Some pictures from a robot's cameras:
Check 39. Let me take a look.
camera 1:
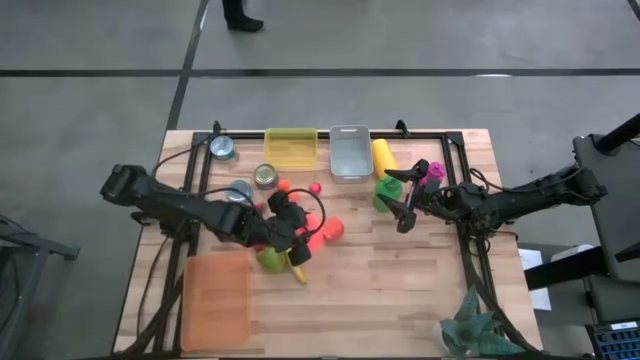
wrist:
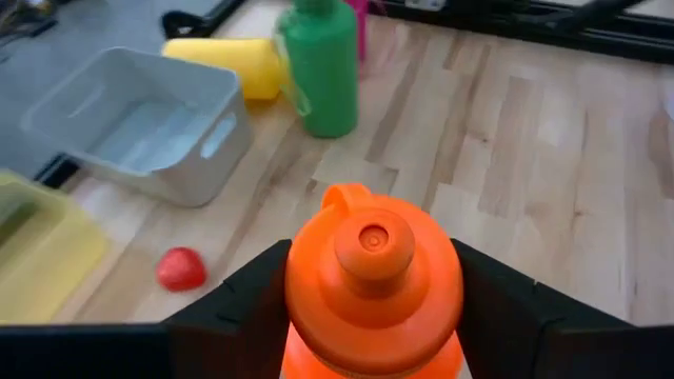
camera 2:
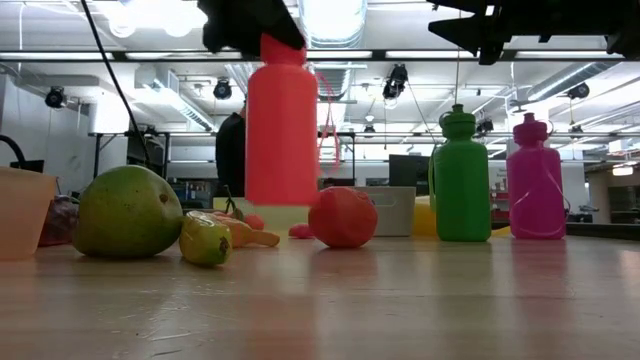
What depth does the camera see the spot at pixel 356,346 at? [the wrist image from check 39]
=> 3.0in
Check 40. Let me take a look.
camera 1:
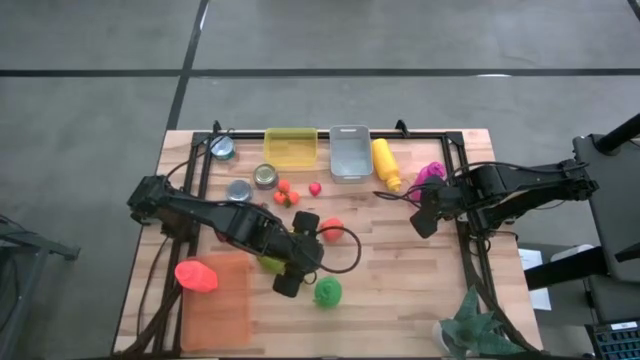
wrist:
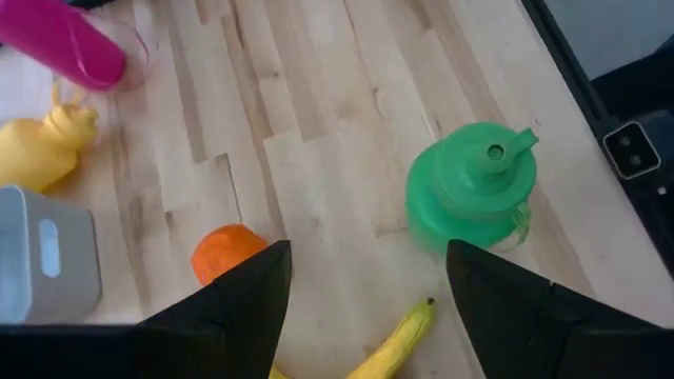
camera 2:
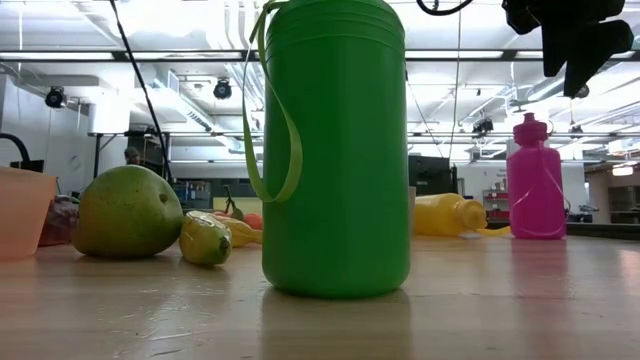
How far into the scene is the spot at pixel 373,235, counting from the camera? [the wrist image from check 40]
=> 13.3in
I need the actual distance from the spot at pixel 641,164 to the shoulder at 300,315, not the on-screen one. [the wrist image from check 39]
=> 17.1in
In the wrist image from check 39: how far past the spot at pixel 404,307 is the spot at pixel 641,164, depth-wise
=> 11.0in
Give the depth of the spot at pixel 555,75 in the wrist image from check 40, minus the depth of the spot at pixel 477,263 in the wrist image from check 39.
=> 10.1in
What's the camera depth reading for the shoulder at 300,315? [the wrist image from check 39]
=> 3.1in
